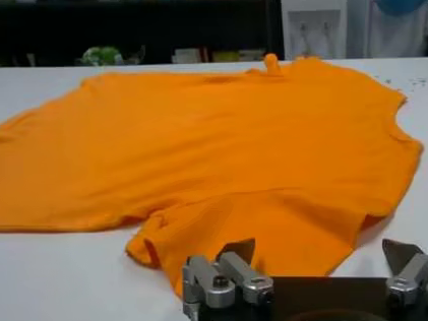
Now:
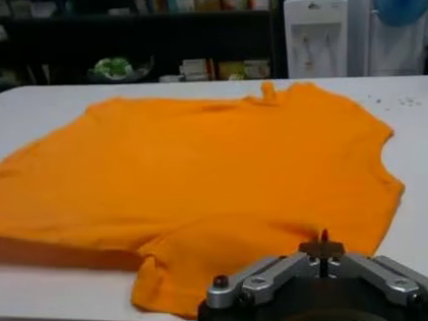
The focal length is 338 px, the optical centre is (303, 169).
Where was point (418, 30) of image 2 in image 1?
[419, 19]
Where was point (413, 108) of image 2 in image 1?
[426, 88]
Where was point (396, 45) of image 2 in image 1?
[396, 34]
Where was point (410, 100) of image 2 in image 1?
[422, 80]
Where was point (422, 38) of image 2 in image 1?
[423, 27]
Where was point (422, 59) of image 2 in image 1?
[422, 49]
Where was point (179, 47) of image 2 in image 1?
[170, 36]
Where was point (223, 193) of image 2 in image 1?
[217, 177]
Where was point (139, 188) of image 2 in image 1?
[120, 172]
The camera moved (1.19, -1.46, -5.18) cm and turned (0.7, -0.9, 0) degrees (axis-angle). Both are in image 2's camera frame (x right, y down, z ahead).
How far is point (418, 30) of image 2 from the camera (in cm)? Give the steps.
Same point in image 1: (419, 19)
Lens distortion: small
With the camera's turn undone = (419, 19) rotated by (-0.7, 0.9, 0) degrees = (424, 23)
Shift in y = 23 - 30 = -7 px, too small to triangulate
Depth: about 185.1 cm
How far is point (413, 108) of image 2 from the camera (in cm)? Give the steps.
Same point in image 1: (426, 88)
Lens distortion: small
With the camera's turn undone = (426, 88) rotated by (-0.7, 0.9, 0) degrees = (432, 92)
Shift in x = 432 - 413 = 19 px
Pixels from centre = 432 - 303 = 129 px
Depth = (focal length * move right - pixels from centre * move ahead) / shift = (338 * 1.19 - 129 * (-5.18)) / 19 = (402.22 - (-668.22)) / 19 = 1070.44 / 19 = 56.3 cm
